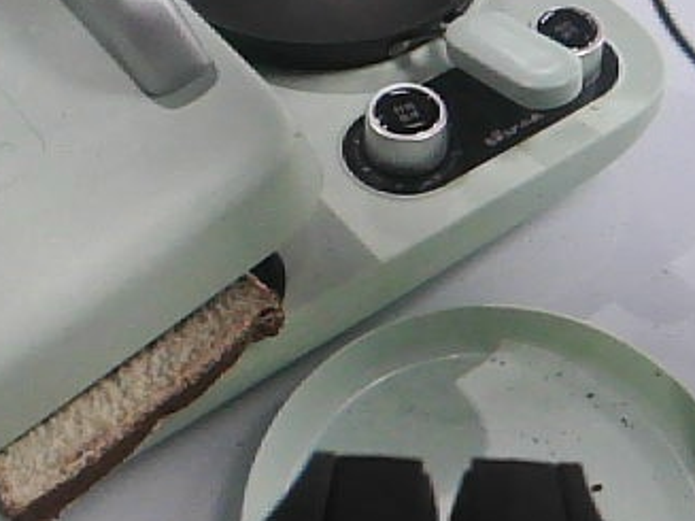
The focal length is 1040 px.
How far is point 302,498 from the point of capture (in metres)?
0.10

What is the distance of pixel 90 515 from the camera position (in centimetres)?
40.2

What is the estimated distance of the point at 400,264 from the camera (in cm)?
40.8

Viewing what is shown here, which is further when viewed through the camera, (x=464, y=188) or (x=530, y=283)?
(x=530, y=283)

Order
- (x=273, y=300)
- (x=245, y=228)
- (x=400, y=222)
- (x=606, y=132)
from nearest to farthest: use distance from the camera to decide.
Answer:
(x=245, y=228) < (x=273, y=300) < (x=400, y=222) < (x=606, y=132)

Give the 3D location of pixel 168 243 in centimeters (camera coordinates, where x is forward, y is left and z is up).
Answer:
(32.7, 5.4, 0.5)

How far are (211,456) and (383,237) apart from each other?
0.11 metres

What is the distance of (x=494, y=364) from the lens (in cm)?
43.3

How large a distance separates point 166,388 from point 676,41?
13.85 inches

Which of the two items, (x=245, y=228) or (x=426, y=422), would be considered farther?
(x=426, y=422)

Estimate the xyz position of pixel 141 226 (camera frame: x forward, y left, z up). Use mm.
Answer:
(327, 62, 10)

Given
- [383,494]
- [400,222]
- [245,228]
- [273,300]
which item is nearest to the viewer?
[383,494]

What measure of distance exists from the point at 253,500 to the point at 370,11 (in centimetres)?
23.0

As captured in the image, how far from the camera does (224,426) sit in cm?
42.3

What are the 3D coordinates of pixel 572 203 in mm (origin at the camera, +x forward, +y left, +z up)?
(489, -106, 27)

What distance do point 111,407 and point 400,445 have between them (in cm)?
12.4

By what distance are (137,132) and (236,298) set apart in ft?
0.21

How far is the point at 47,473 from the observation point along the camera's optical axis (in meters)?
0.33

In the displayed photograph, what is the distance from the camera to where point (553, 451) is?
40.9 centimetres

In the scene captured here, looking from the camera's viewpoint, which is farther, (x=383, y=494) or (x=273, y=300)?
(x=273, y=300)

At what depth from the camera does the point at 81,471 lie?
1.078ft

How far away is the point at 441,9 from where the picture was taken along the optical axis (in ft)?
1.51

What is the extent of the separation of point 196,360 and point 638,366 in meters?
0.18
